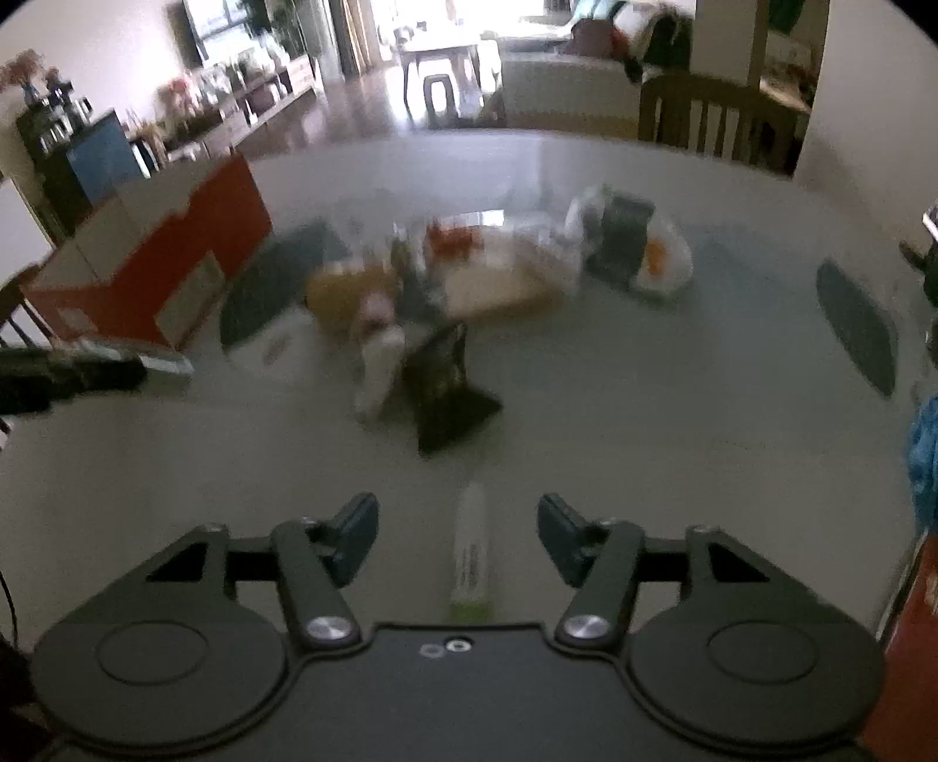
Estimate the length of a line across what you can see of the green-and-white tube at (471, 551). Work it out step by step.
Actual size ≈ 2.0 cm
Endpoints: (453, 553), (489, 551)
Size in pixels = √((489 - 453)² + (553 - 551)²) = 36 px
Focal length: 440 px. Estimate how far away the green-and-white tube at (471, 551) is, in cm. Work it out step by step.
Depth = focal length × actual size / size in pixels = 440 × 2.0 / 36 = 24.4 cm
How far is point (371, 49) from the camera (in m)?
3.527
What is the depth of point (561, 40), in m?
1.683
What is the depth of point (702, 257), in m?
0.355
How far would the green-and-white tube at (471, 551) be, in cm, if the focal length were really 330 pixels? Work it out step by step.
Depth = focal length × actual size / size in pixels = 330 × 2.0 / 36 = 18.3 cm
